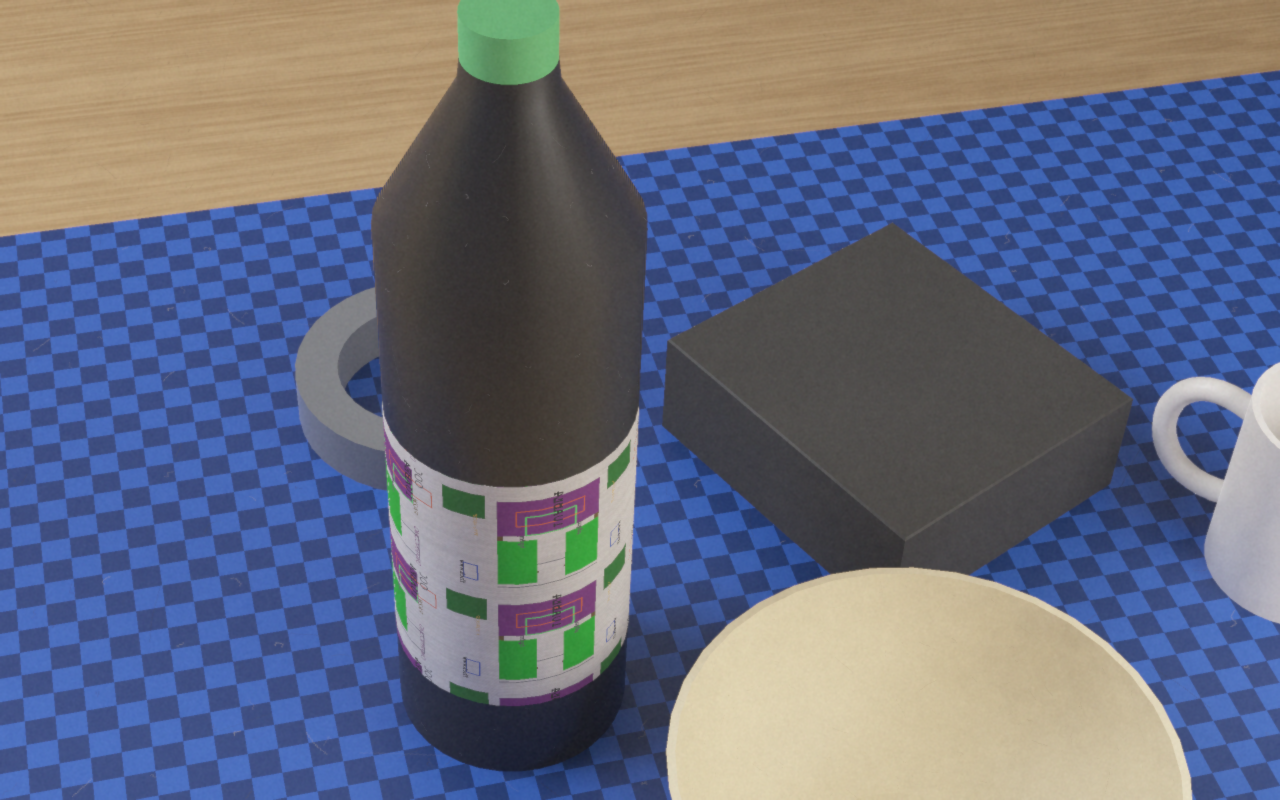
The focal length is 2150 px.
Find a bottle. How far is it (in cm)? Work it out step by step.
Location: (510, 402)
Edges: (381, 386), (639, 386)
Size in the image = 639 - 381 = 258 px
True size ≈ 8.5 cm
Depth = focal length × true size / size in the image = 2150 × 8.5 / 258 = 70.8 cm
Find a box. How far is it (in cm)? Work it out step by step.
Location: (892, 411)
Edges: (760, 291), (1033, 532)
Size in the image = √((1033 - 760)² + (532 - 291)²) = 364 px
True size ≈ 15.6 cm
Depth = focal length × true size / size in the image = 2150 × 15.6 / 364 = 92.1 cm
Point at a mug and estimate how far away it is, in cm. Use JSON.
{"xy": [1244, 489], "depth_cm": 86.0}
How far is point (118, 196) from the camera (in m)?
2.058
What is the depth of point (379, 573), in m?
0.884
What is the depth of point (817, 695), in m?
0.811
